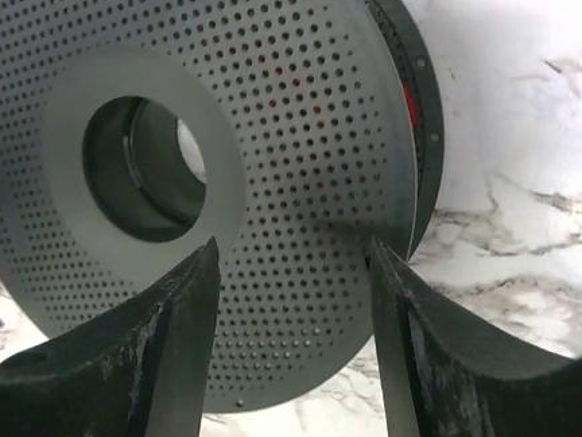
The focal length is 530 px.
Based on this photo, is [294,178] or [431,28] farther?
[431,28]

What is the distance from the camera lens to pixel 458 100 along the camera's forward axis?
20.3 cm

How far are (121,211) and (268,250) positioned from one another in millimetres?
64

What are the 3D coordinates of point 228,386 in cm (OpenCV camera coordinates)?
(-2.3, 6.3, 20.4)

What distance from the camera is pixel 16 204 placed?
0.22 m

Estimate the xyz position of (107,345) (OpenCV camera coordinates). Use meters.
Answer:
(-0.028, 0.019, 0.083)

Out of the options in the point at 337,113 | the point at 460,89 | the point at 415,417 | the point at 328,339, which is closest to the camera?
the point at 415,417

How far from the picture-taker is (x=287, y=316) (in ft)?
0.60

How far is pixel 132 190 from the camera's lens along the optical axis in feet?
0.69

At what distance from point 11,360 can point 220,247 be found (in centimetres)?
11.0

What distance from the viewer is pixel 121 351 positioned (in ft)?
0.27

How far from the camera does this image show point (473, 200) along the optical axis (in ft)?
0.70

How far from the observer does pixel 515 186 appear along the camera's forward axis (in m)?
0.20

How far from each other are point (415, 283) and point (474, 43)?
0.12m

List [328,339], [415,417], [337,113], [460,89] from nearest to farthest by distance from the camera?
[415,417]
[337,113]
[328,339]
[460,89]

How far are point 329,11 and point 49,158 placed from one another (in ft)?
0.40

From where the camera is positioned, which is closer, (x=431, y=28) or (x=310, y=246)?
(x=310, y=246)

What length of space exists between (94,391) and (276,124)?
4.29 inches

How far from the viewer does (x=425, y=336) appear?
0.08 meters

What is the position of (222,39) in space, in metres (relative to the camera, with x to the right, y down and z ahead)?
(-0.021, -0.055, 0.161)

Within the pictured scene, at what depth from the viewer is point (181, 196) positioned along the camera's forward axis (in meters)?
0.22

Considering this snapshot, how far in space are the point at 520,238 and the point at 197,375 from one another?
14.7 centimetres

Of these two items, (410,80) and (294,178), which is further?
(410,80)
